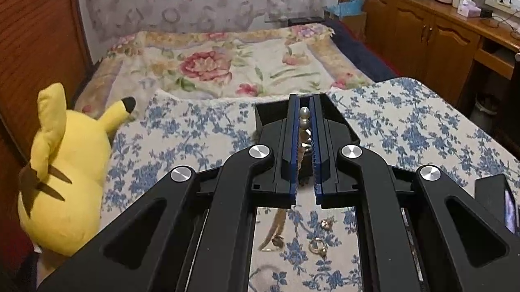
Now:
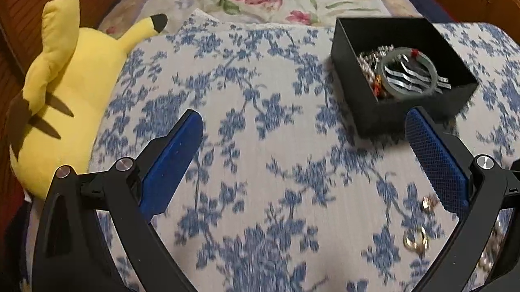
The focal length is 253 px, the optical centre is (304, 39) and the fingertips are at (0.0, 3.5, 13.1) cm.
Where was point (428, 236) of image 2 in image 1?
[328, 245]
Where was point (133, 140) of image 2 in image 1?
[130, 195]
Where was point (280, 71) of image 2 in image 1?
[221, 144]
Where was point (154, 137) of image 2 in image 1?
[143, 192]
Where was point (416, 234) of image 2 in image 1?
[319, 243]
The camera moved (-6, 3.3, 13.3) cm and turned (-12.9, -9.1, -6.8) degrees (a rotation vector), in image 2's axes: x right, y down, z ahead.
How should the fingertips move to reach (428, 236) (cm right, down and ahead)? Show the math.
Match in image 1: (328, 245)
Lens distortion: too large to triangulate
Depth ≈ 14.2 cm
Right of the camera ≈ 10.3 cm
Down from the camera ≈ 16.4 cm
From the fingertips = (right, down, depth) - fingertips = (10.3, 16.4, 14.2) - (0.0, 3.5, 13.1) = (10.3, 12.9, 1.1) cm
Between the fingers? no
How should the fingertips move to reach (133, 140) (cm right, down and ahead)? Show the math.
Match in image 1: (130, 195)
Lens distortion: too large to triangulate
Depth ≈ 18.9 cm
Right of the camera ≈ -16.6 cm
Down from the camera ≈ 9.8 cm
From the fingertips = (right, down, depth) - fingertips = (-16.6, 9.8, 18.9) - (0.0, 3.5, 13.1) = (-16.6, 6.3, 5.8) cm
Between the fingers? no
